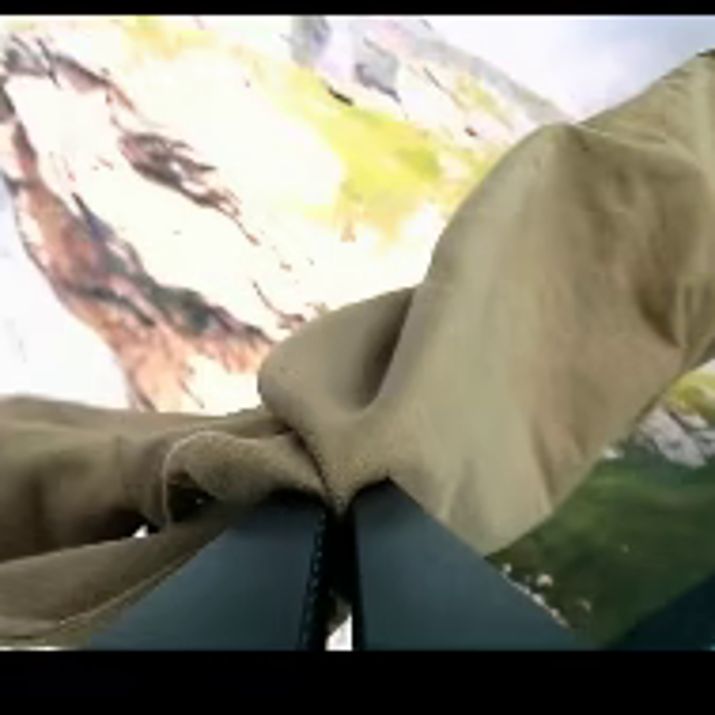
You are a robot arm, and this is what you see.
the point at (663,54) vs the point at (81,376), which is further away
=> The point at (663,54)
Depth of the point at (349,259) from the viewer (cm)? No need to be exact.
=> 74 centimeters
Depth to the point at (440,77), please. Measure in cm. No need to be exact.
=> 86 centimeters
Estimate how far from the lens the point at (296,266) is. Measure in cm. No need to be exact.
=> 73 centimeters
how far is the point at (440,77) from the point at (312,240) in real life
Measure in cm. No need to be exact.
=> 23 centimeters
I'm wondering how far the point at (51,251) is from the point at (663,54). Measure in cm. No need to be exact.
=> 68 centimeters
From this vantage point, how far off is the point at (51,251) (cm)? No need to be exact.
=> 66 centimeters
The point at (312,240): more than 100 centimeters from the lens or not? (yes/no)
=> No
